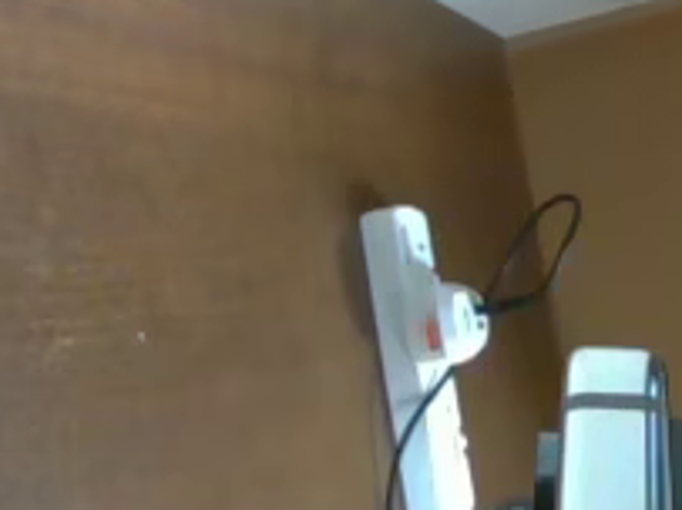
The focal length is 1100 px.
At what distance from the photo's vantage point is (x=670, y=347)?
3.311ft

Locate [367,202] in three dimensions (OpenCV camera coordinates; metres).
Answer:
(0.020, -0.035, 0.736)

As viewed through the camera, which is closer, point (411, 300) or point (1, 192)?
point (1, 192)

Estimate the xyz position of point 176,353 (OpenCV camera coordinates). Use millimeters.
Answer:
(-69, 43, 526)

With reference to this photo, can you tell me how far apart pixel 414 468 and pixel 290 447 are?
0.133 meters

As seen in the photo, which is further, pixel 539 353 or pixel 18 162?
pixel 539 353

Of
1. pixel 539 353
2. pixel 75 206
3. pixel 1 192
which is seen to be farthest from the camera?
pixel 539 353

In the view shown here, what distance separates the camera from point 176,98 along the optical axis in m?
0.561

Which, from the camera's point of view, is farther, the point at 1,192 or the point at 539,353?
the point at 539,353

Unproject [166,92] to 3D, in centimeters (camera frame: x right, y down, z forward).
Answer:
(-7.9, -7.9, 55.3)

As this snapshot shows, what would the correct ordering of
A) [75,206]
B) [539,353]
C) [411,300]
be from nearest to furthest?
[75,206] < [411,300] < [539,353]

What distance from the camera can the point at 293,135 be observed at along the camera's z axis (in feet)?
2.156

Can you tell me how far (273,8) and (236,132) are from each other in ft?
0.329

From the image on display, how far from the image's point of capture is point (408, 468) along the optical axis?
70.2 cm

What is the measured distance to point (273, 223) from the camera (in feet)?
2.037

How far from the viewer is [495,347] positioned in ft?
2.939

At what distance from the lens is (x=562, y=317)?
3.476 ft

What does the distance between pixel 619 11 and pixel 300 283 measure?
21.81 inches

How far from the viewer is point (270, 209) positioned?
61.9 centimetres

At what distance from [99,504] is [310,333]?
0.193 m

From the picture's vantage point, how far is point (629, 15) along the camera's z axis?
3.385 feet

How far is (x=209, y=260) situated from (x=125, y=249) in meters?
0.062

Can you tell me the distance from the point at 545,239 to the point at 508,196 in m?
0.082
